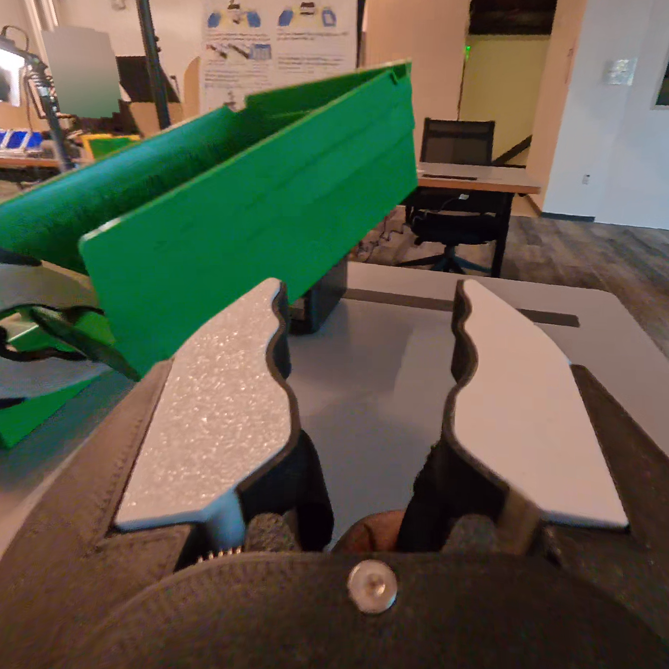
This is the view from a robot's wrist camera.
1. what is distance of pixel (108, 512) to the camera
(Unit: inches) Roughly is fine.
3in
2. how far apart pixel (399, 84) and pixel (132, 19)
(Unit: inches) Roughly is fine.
242in
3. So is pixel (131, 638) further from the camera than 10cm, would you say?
no
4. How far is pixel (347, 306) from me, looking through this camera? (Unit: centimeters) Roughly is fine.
67cm
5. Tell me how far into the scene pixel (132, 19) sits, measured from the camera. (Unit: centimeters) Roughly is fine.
471cm
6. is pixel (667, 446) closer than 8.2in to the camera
no
